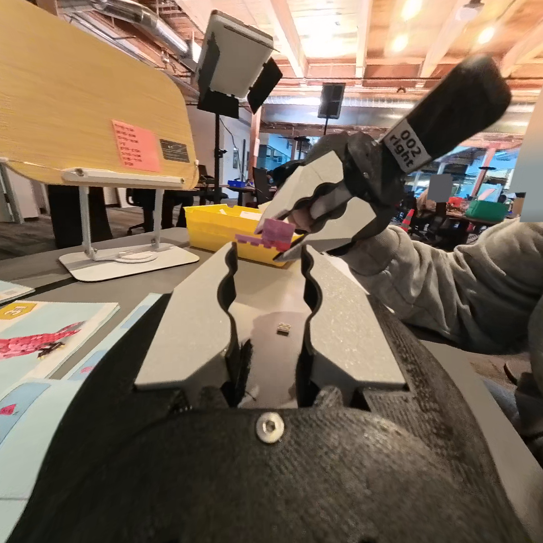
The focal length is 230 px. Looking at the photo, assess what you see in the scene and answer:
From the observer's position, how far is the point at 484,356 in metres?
1.456

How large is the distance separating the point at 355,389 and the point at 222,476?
38mm

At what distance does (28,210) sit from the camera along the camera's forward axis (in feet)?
10.346

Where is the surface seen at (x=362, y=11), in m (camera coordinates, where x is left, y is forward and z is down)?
(-1.220, 3.079, -3.491)

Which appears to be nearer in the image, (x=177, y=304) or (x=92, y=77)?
(x=177, y=304)

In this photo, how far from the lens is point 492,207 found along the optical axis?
3.204 metres

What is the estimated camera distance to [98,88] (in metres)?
0.383

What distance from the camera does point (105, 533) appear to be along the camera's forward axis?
3.8cm

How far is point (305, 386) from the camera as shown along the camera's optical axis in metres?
0.230

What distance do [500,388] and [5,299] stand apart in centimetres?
75.4

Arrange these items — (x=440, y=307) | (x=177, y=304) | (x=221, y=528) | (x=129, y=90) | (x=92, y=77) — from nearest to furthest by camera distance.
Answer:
(x=221, y=528) < (x=177, y=304) < (x=440, y=307) < (x=92, y=77) < (x=129, y=90)

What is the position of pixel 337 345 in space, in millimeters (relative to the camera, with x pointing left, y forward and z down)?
(-21, 73, 23)

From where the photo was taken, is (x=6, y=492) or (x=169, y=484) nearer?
(x=169, y=484)

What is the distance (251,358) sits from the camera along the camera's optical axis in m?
0.259

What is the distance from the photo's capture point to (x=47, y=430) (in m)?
0.140

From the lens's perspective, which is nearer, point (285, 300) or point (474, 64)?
point (474, 64)

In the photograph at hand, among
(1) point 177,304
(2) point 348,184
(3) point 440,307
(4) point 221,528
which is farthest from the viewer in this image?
(3) point 440,307

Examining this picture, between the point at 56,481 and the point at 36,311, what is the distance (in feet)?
1.139

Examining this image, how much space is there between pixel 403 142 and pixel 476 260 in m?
0.236

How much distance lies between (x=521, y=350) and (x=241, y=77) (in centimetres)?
108.9

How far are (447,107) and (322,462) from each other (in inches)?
8.62

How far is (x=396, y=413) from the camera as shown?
2.22 inches

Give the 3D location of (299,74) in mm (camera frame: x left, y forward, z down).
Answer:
(-611, 4905, -4188)
